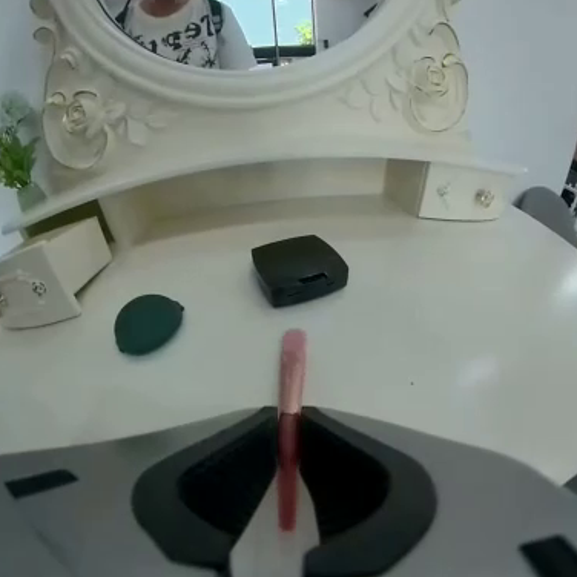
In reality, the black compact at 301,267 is 0.067 metres wide.
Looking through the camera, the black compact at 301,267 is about 0.173 metres away.
